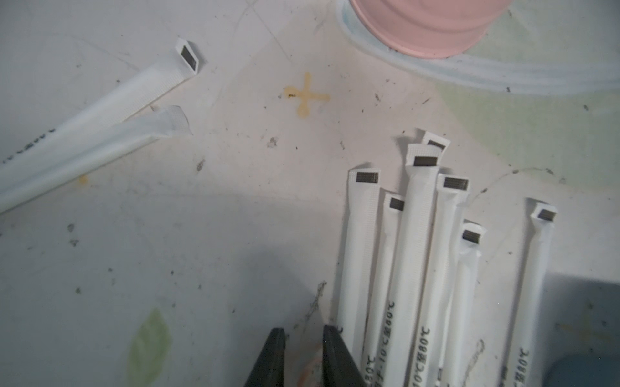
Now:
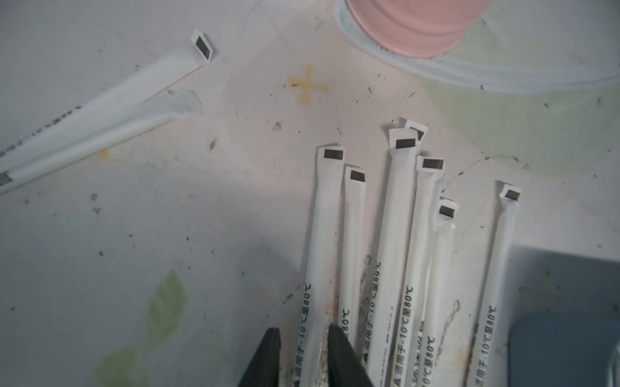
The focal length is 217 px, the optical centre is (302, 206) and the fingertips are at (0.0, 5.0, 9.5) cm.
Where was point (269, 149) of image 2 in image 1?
[263, 169]
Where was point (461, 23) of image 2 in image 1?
[484, 17]
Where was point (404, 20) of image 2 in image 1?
[417, 16]
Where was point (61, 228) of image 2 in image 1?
[36, 263]
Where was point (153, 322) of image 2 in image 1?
[135, 368]
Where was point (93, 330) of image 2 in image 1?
[69, 377]
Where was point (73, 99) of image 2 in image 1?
[47, 119]
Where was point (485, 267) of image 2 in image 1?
[514, 300]
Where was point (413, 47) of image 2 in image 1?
[427, 46]
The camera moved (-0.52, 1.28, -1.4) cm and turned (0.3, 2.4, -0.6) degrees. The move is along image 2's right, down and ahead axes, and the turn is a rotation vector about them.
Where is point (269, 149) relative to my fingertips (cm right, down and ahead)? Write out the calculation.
In image 1: (263, 169)
Lens distortion: small
Without the rotation = (263, 169) rotated by (-0.3, -2.4, 0.6) degrees = (254, 169)
Parallax in y = 169 − 149 = 20 px
Pixels from centre = 169 − 206 = -37 px
Depth = (focal length × move down − pixels from centre × move ahead) ÷ parallax = (217 × 1.28 − (-37) × (-1.4)) ÷ 20 = (277.76 − 51.8) ÷ 20 = 225.96 ÷ 20 = 11.3 cm
Right of the camera ≈ -1.7 cm
Down from the camera ≈ -2.8 cm
Offset = (right, down, depth) − fingertips = (-1.7, -2.8, 11.3) − (0.0, 5.0, 9.5) = (-1.7, -7.8, 1.8) cm
Is that point where the fingertips would close? no
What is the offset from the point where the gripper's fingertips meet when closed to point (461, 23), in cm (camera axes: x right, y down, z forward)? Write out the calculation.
In image 1: (484, 17)
Lens distortion: small
Without the rotation = (484, 17) rotated by (-0.3, -2.4, 0.6) degrees = (470, 27)
Parallax in x = 470 − 461 = 9 px, too small to triangulate
Depth by eye ≈ 11.5 cm
Right of the camera ≈ 8.4 cm
Down from the camera ≈ -9.1 cm
Offset = (right, down, depth) − fingertips = (8.4, -9.1, 11.5) − (0.0, 5.0, 9.5) = (8.4, -14.1, 2.0) cm
Is that point where the fingertips would close? no
